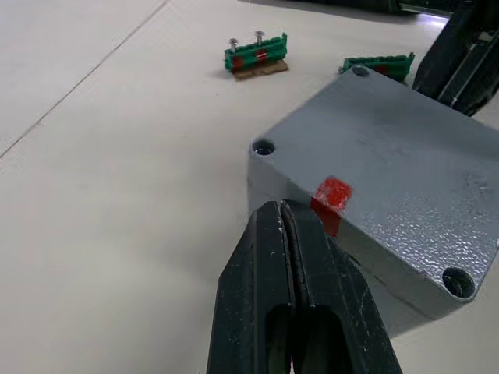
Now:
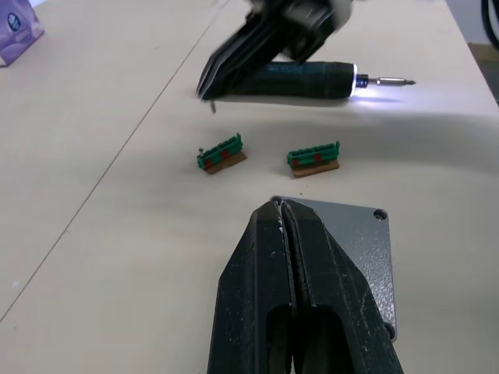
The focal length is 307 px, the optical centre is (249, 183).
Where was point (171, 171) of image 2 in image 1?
[191, 73]
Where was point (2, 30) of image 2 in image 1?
out of view
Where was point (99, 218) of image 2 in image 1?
[95, 116]
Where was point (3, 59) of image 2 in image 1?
out of view
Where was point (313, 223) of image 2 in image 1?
on the gripper
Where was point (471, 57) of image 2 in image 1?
out of view
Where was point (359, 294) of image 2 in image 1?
on the gripper
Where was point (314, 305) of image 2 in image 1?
on the gripper
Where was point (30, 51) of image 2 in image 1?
out of view
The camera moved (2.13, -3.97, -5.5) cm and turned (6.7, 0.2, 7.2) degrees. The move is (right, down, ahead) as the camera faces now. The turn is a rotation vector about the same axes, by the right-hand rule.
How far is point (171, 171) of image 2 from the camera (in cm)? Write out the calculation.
Match in image 1: (191, 73)
Lens distortion: small
Without the rotation = (191, 73) rotated by (-6.7, -0.2, -7.2) degrees = (181, 120)
Disparity in y = 120 - 171 = -51 px
Pixels from centre = 120 - 183 = -63 px
Depth = (focal length * move down - pixels from centre * move ahead) / disparity = (307 * (-3.97) - (-63) * (-5.5)) / (-51) = (-1218.79 - 346.5) / (-51) = -1565.29 / (-51) = 30.7 cm
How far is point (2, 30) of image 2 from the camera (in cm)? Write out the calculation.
Match in image 1: out of view, so can't triangulate
Estimated depth ~ 46.4 cm
